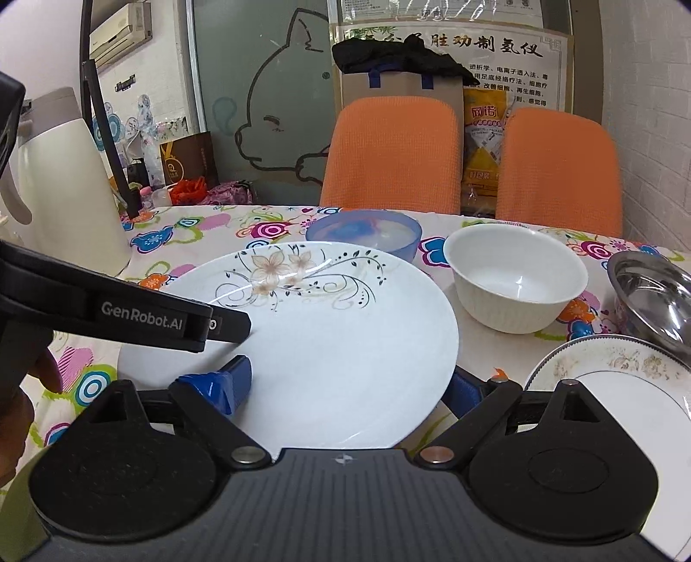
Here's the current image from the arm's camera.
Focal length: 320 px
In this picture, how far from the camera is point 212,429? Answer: It's about 63 mm away.
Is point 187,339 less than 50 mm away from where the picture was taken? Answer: No
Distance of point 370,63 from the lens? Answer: Looks like 927 mm.
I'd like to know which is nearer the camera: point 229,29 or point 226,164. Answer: Point 229,29 is nearer the lens.
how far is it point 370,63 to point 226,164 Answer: Estimated: 993 mm.
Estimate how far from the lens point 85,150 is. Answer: It's about 269 mm away.
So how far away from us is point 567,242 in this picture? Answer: Roughly 333 mm.
